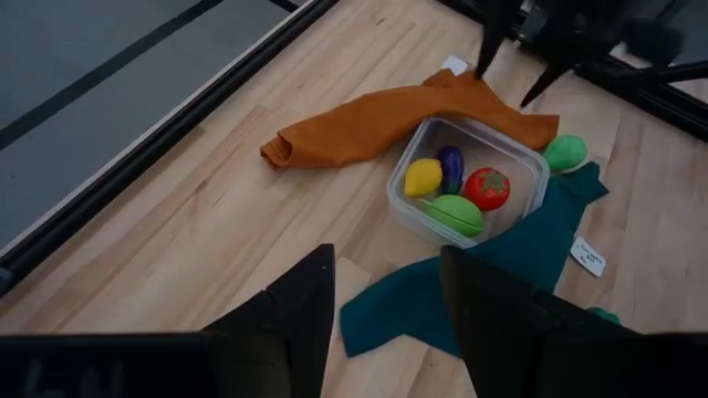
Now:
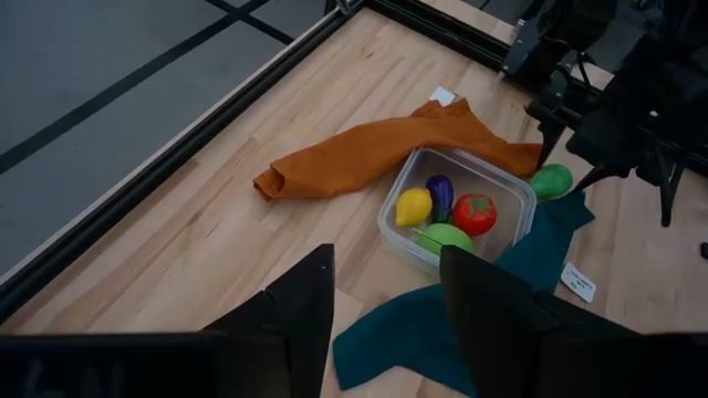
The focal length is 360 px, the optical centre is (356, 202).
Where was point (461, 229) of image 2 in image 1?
[472, 202]
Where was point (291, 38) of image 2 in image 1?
[295, 5]
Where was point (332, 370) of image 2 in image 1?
[339, 338]
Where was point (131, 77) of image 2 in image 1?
[134, 47]
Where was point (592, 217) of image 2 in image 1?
[605, 191]
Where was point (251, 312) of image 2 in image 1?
on the gripper
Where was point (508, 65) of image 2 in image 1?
[524, 33]
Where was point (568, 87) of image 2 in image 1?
[586, 57]
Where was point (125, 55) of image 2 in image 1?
[128, 23]
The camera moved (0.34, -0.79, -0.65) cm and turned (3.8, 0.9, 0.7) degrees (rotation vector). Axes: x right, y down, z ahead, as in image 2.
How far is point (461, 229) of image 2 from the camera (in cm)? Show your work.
Same point in image 1: (472, 202)
Lens distortion: small
Without the rotation = (472, 202) rotated by (-3.8, -0.9, -0.7) degrees = (466, 224)
Shift in x = 466 - 461 = 5 px, too small to triangulate
Depth: about 46.2 cm
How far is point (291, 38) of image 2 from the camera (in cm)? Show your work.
Same point in image 1: (295, 5)
Lens distortion: small
Without the rotation = (295, 5) rotated by (-3.8, -0.9, -0.7) degrees = (289, 35)
Shift in y = 35 - 38 = -3 px, too small to triangulate
Depth: about 208.0 cm
